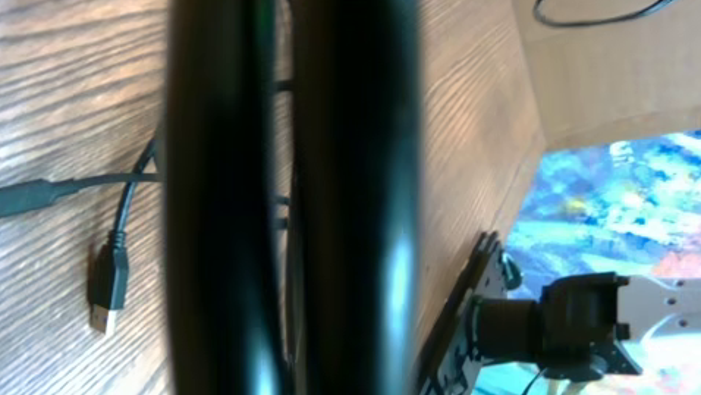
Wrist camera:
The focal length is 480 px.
larger camera distance pixel x=456, y=359 or pixel x=578, y=172 = Pixel x=578, y=172.
sensor-to-pixel x=22, y=187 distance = 19.5 cm.
pixel x=700, y=6 depth value = 77.4 cm.
